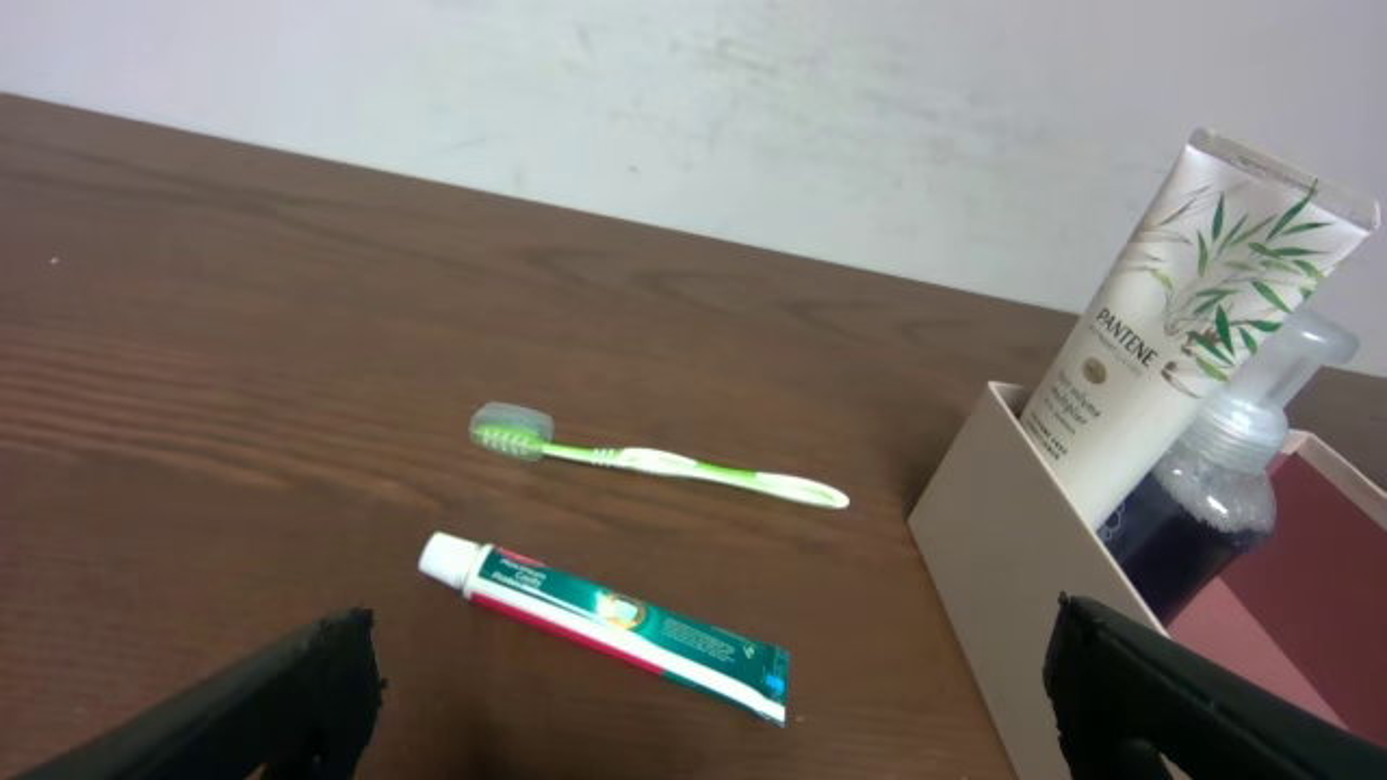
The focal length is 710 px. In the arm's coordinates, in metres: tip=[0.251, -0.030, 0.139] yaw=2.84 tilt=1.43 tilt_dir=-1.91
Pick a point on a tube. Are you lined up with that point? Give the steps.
Tube: at (1249, 228)
Going straight down, the gripper lands: below the picture
Error right in the picture ≈ 0.168 m
Error up in the picture ≈ 0.152 m
Picture right, in the arm's axes = (cos(yaw), sin(yaw)) = (cos(2.84), sin(2.84)) = (-0.955, 0.297)
Picture up, in the arm's axes = (-sin(yaw), cos(yaw)) = (-0.297, -0.955)
Move = error right × picture right + error up × picture up = 0.168 × (-0.955, 0.297) + 0.152 × (-0.297, -0.955) = (-0.206, -0.095) m
Goal = tip + move = (0.251, -0.030) + (-0.206, -0.095) = (0.045, -0.125) m
Length of the move = √((-0.206)² + (-0.095)²) = 0.227 m
Lined up (within 0.02 m)? 0.227 ≥ 0.02, so no
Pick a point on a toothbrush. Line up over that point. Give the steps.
Toothbrush: at (512, 430)
Going straight down, the gripper lands: below the picture
Error right in the picture ≈ -0.054 m
Error up in the picture ≈ 0.204 m
Picture right, in the arm's axes = (cos(yaw), sin(yaw)) = (cos(2.84), sin(2.84)) = (-0.955, 0.297)
Picture up, in the arm's axes = (-sin(yaw), cos(yaw)) = (-0.297, -0.955)
Move = error right × picture right + error up × picture up = -0.054 × (-0.955, 0.297) + 0.204 × (-0.297, -0.955) = (-0.009, -0.211) m
Goal = tip + move = (0.251, -0.030) + (-0.009, -0.211) = (0.242, -0.241) m
Length of the move = √((-0.009)² + (-0.211)²) = 0.211 m
Already lined up (within 0.02 m)? 0.211 ≥ 0.02, so no
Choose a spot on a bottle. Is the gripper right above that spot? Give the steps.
Bottle: at (1197, 516)
Going straight down, the gripper lands: below the picture
Error right in the picture ≈ 0.202 m
Error up in the picture ≈ 0.126 m
Picture right, in the arm's axes = (cos(yaw), sin(yaw)) = (cos(2.84), sin(2.84)) = (-0.955, 0.297)
Picture up, in the arm's axes = (-sin(yaw), cos(yaw)) = (-0.297, -0.955)
Move = error right × picture right + error up × picture up = 0.202 × (-0.955, 0.297) + 0.126 × (-0.297, -0.955) = (-0.230, -0.060) m
Goal = tip + move = (0.251, -0.030) + (-0.230, -0.060) = (0.021, -0.090) m
Length of the move = √((-0.230)² + (-0.060)²) = 0.238 m
Lined up (within 0.02 m)? 0.238 ≥ 0.02, so no
